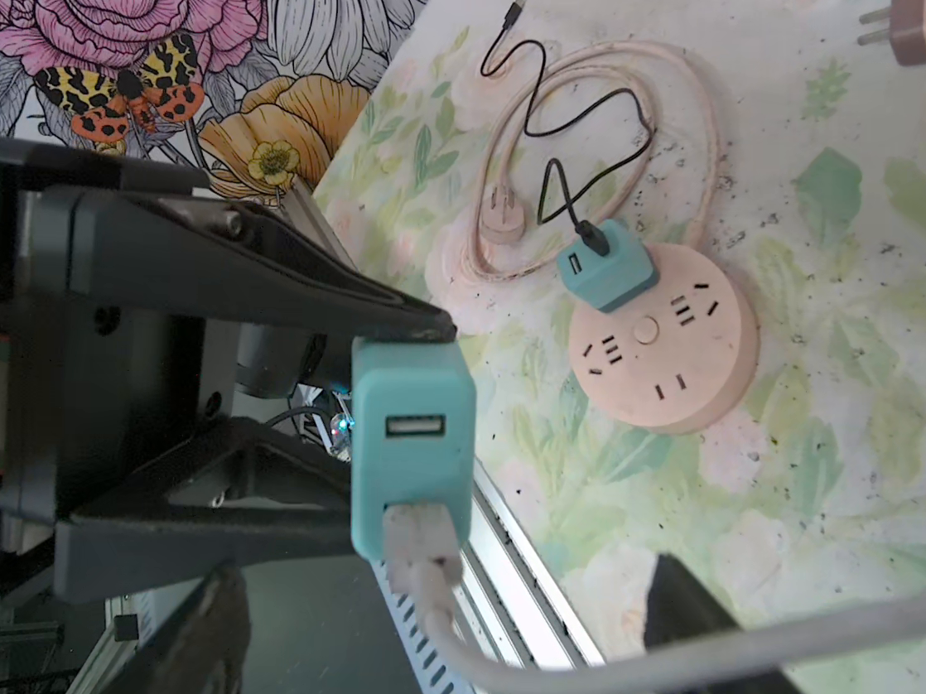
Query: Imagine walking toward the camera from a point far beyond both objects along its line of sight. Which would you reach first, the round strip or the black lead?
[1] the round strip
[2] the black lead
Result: 2
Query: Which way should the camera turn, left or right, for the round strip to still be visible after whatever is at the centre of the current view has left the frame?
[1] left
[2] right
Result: 2
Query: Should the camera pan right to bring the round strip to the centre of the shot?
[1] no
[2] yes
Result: 2
